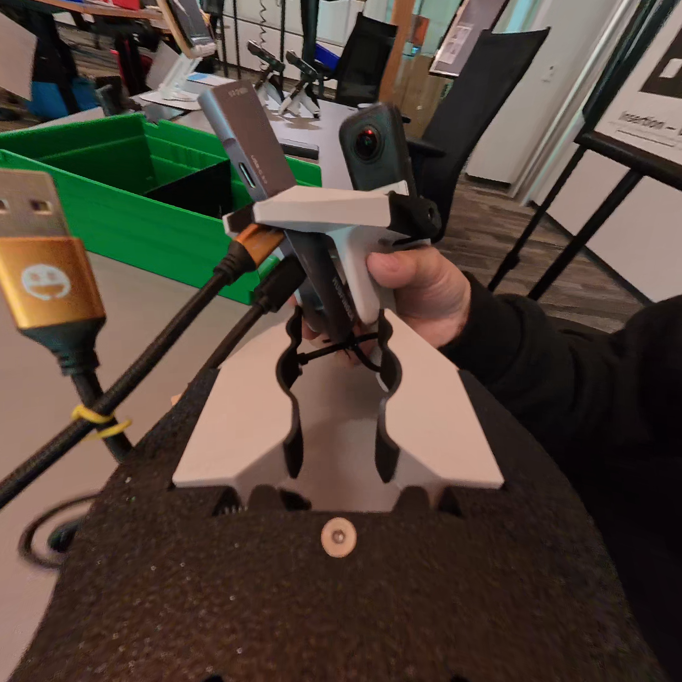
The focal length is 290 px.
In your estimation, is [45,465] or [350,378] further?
[350,378]

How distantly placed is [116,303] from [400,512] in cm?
35.5

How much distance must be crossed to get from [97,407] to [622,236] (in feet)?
10.992

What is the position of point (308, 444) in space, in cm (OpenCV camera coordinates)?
(-2.6, 8.5, 23.5)

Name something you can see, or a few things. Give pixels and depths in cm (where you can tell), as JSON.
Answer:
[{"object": "orange plug", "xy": [258, 239], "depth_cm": 10.2}, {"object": "black plug", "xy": [280, 282], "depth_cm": 11.6}, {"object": "table", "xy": [155, 325]}]

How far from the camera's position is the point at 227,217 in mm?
97

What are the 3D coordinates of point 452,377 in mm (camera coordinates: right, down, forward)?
(36, 12, 92)

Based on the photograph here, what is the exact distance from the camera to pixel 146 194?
301 millimetres

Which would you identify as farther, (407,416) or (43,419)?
(43,419)

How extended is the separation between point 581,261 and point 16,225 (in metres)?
3.399

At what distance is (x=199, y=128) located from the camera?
766 mm

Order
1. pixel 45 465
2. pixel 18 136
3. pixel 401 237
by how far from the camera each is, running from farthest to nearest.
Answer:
1. pixel 18 136
2. pixel 401 237
3. pixel 45 465

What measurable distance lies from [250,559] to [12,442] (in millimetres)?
264

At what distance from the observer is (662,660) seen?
16.9cm

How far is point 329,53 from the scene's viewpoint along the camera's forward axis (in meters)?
2.896

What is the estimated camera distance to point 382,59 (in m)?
2.214

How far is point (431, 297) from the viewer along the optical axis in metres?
0.188

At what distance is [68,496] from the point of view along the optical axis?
18.4 cm
